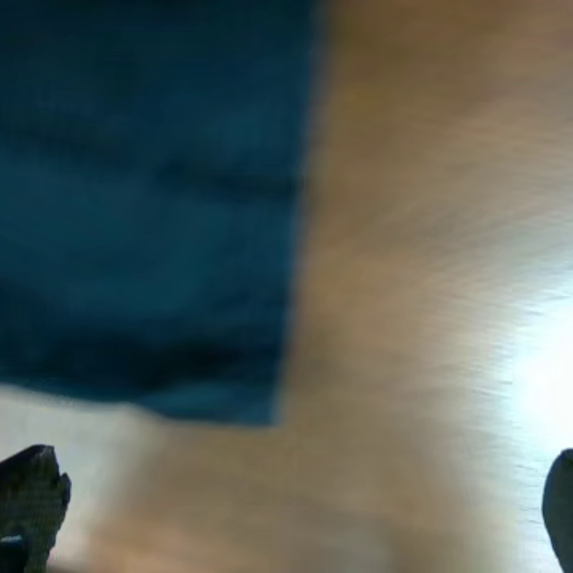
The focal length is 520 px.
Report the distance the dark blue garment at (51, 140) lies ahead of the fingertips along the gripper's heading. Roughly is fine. Along where the gripper points, the separation between its tips and the dark blue garment at (51, 140) is 9 centimetres.
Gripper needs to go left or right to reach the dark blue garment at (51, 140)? Measured against the claw, the dark blue garment at (51, 140) lies left.
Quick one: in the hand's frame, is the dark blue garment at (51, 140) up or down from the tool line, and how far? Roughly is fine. In the tool frame, the vertical correction needed to align with the dark blue garment at (51, 140) is 5 centimetres up.
